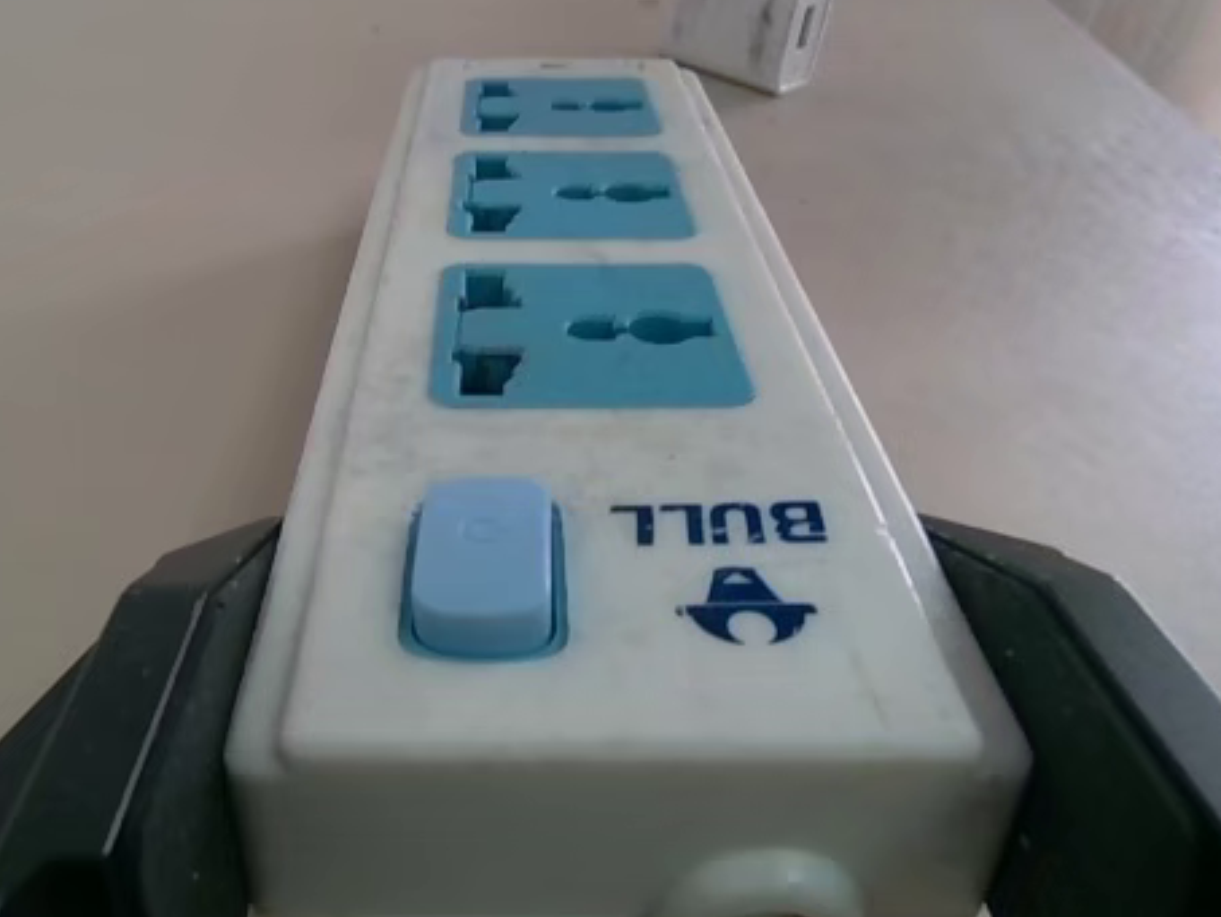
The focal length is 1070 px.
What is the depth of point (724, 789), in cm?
7.2
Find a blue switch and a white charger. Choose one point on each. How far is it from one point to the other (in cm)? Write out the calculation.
Blue switch: at (482, 587), depth ≈ 7.8 cm
White charger: at (746, 1), depth ≈ 29.1 cm
Offset in the image plane ≈ 15.7 cm
Depth offset = 29.1 − 7.8 = 21.3 cm
Straight-line distance = √(offset in the image plane² + depth offset²) = √(15.7² + 21.3²) = 26.5 cm
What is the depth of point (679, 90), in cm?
19.5
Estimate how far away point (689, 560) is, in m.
0.09
